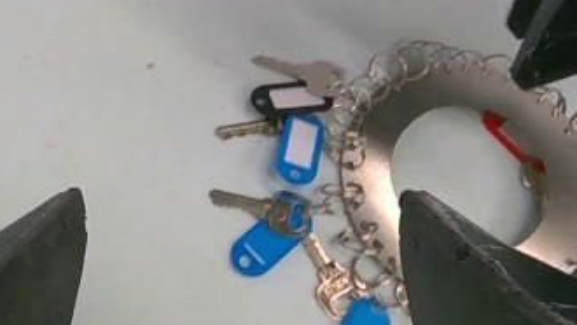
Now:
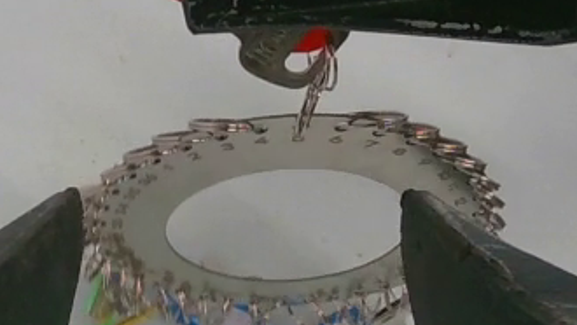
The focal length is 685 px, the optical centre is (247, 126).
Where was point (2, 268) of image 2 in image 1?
on the gripper
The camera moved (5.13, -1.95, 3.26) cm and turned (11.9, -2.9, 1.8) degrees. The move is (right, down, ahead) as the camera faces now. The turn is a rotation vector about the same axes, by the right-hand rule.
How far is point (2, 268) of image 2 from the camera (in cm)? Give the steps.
Same point in image 1: it moves with the camera, so can't triangulate
Estimated depth ≈ 10.0 cm
